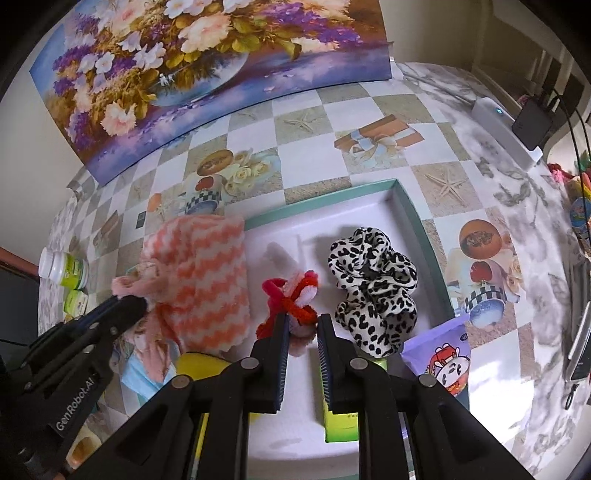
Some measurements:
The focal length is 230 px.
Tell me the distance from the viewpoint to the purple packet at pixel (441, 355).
10 cm.
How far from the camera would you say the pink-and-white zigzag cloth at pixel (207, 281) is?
16 cm.
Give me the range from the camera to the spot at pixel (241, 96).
26 cm.
